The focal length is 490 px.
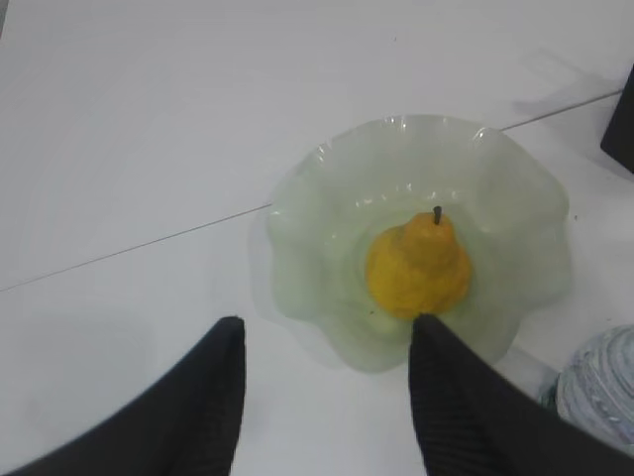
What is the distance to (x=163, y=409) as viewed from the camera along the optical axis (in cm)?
7.8

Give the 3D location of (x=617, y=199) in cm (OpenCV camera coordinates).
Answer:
(24.2, -1.8, 39.6)

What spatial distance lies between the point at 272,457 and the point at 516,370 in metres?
0.178

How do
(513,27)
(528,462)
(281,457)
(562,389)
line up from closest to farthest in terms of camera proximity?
(528,462), (562,389), (281,457), (513,27)

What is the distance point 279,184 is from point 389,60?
0.196 meters

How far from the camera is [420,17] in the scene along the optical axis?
22.45 inches

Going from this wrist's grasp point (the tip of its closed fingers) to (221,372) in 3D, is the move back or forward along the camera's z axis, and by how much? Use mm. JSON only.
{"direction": "back", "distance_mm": 25}

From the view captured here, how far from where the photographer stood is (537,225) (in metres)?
0.355

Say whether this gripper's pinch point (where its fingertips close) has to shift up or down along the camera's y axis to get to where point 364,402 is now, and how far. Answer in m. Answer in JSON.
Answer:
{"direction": "down", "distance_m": 0.095}

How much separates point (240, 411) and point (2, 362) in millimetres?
406

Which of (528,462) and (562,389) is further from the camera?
(562,389)

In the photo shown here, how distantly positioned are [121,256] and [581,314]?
1.278 ft

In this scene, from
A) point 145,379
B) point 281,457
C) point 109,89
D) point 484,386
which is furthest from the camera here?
point 109,89

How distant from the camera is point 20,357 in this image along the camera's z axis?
420 mm

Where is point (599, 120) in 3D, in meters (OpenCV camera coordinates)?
(0.254, -0.092, 0.443)

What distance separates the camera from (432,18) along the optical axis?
1.854ft

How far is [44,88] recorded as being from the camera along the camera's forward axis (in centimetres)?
63.7

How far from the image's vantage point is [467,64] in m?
0.513

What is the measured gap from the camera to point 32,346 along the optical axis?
16.70 inches

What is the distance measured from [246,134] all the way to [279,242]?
185 mm

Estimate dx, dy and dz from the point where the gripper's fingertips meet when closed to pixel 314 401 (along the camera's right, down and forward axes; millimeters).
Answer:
(-4, 97, 231)

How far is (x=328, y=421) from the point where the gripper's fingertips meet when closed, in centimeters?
24.7

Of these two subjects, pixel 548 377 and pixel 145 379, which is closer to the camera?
pixel 548 377

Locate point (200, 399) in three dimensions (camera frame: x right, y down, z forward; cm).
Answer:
(-2.0, 3.0, 8.3)

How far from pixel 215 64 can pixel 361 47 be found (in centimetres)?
17.8

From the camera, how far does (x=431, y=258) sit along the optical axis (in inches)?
12.41

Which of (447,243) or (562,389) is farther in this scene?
(447,243)
